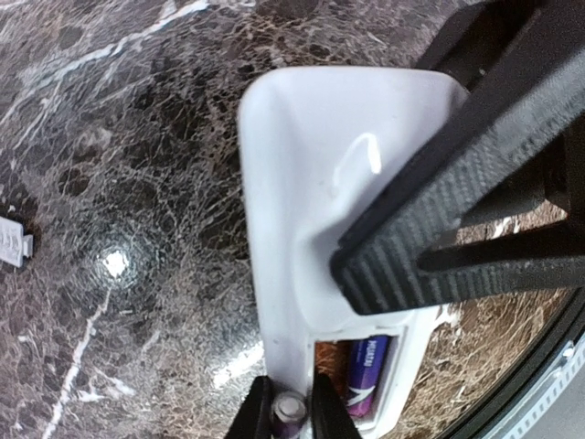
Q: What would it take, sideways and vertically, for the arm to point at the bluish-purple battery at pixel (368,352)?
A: Right by 20 millimetres and up by 24 millimetres.
